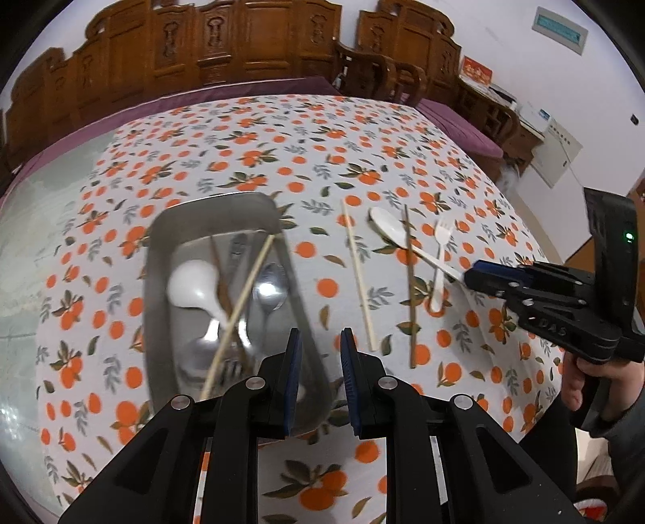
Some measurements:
the spot at pixel <375, 225> depth estimate: 30cm.
nearer item, the spot at pixel <166, 246> vs the spot at pixel <222, 113>: The spot at pixel <166, 246>.
the spot at pixel <181, 161> depth estimate: 32cm.
the spot at pixel <179, 381> depth: 17cm.
the spot at pixel <367, 79> range from camera: 69cm.
